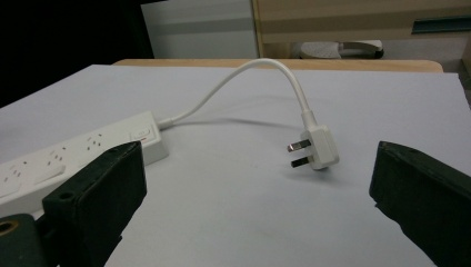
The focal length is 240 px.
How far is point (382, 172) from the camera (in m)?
0.085
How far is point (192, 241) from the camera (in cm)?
19.1
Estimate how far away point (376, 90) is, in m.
0.321
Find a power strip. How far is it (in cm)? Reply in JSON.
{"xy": [33, 175], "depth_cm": 26.1}
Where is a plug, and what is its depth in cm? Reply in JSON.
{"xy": [318, 144], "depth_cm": 21.0}
